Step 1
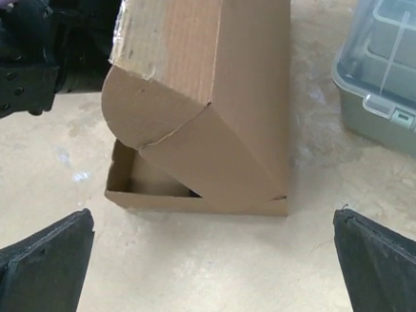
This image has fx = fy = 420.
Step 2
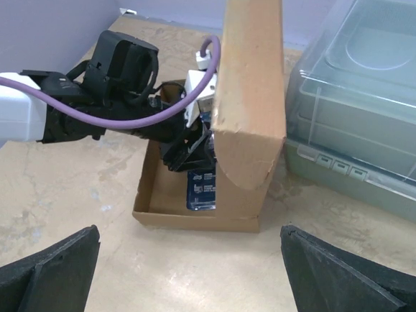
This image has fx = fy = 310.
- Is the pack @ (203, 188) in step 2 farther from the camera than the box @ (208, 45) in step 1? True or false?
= true
